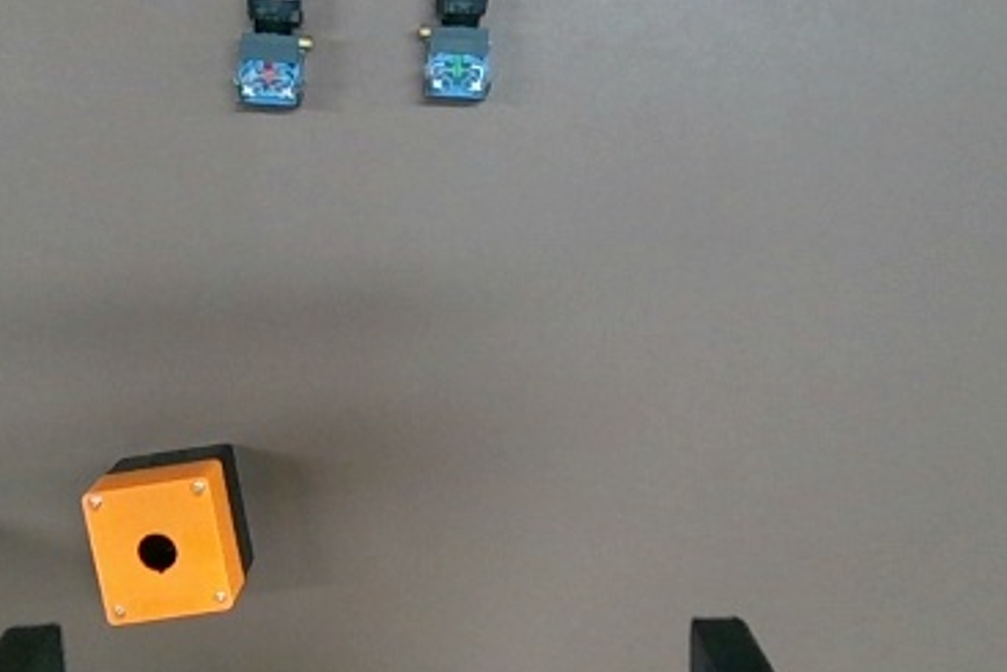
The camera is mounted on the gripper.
[request] To centre the orange box at (171, 538) in the shot, which way should the camera pan, right or left?
[reply] Left.
[request] If the camera were level and pointing due south, would the orange box at (171, 538) be toward the east or west?
[reply] East.
